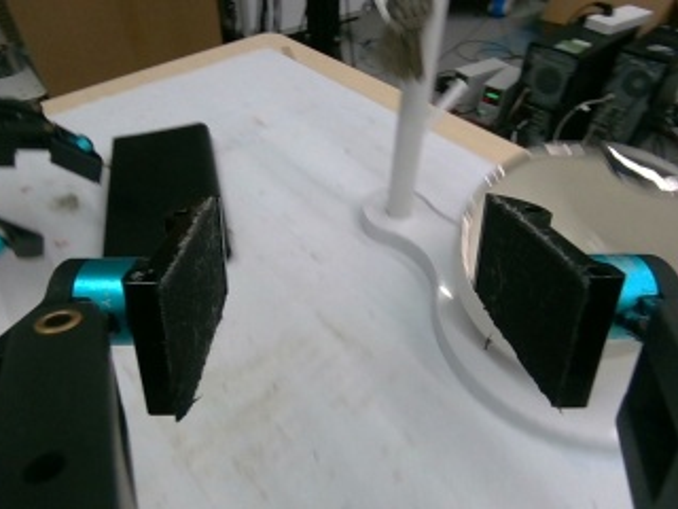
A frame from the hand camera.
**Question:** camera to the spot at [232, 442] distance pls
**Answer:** 10.0 in.

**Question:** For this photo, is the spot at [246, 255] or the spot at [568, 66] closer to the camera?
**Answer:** The spot at [246, 255].

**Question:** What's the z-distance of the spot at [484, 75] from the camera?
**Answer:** 70.2 in.

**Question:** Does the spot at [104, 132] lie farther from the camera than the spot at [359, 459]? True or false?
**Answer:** True.

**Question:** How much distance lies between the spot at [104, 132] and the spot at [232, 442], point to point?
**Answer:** 15.1 in.

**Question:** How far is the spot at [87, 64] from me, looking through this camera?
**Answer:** 67.0 in.

